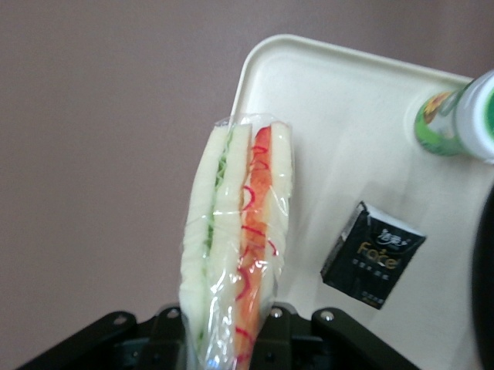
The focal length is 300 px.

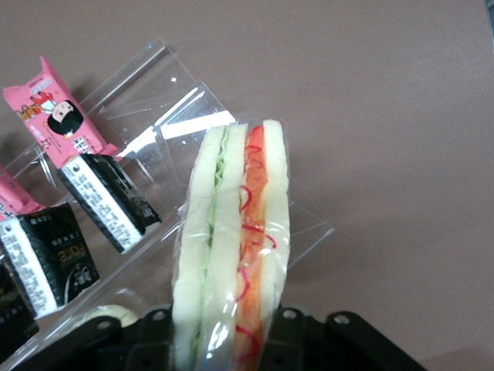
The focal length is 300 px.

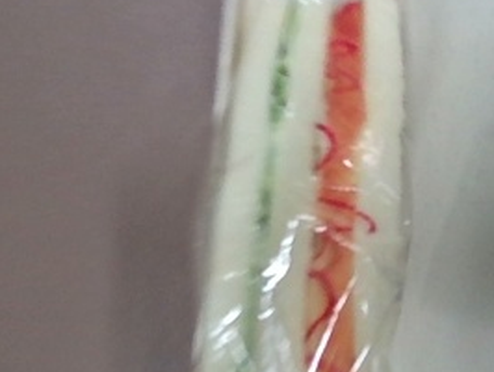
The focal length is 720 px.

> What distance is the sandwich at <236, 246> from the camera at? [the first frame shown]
12.4 centimeters.
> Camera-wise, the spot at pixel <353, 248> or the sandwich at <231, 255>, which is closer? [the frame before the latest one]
The sandwich at <231, 255>.
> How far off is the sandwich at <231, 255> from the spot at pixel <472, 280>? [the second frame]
38.2 centimeters.
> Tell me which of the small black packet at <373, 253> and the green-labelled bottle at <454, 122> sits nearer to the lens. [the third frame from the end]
The green-labelled bottle.
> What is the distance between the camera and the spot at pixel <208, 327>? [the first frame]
10.7 centimeters.
